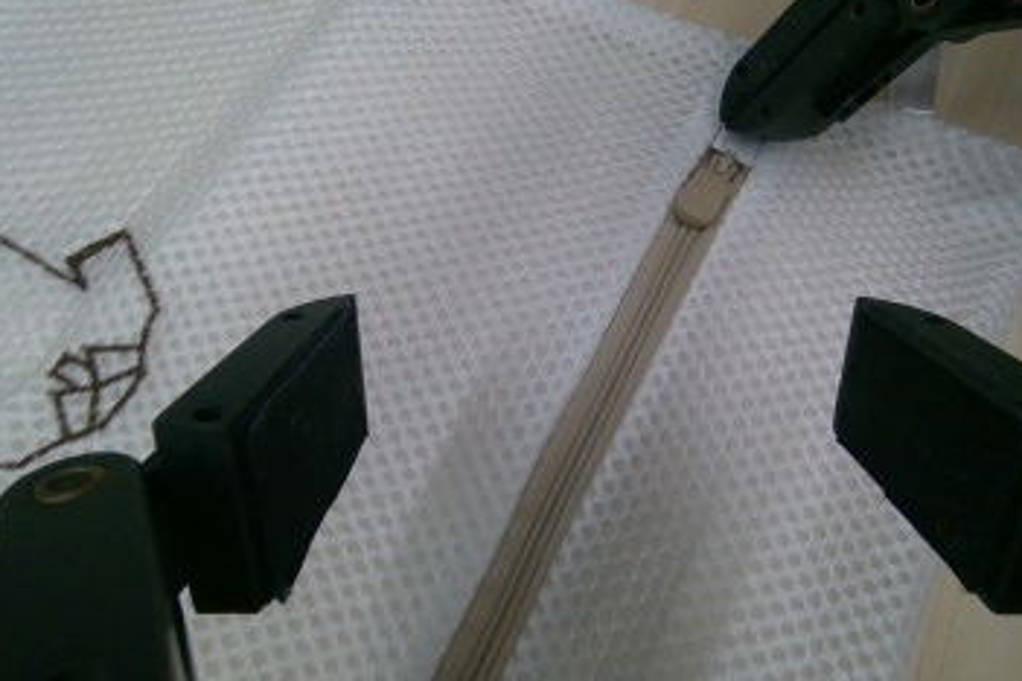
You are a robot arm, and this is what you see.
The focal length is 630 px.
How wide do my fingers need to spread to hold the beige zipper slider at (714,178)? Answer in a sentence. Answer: A gripper closing on the beige zipper slider at (714,178) needs an opening of about 0.012 metres.
